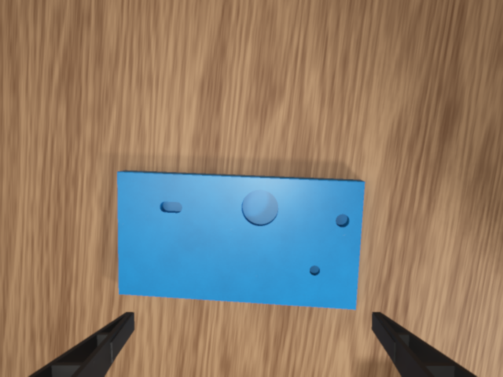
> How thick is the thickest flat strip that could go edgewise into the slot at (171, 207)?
Roughly 8 millimeters.
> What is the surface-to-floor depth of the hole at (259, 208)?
Roughly 7 millimeters.
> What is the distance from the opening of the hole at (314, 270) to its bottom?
Roughly 6 millimeters.
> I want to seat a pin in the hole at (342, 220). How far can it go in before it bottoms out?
Roughly 9 millimeters.
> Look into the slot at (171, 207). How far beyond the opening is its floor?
Roughly 8 millimeters.
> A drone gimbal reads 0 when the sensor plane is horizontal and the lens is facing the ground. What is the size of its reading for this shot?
Roughly 8°.
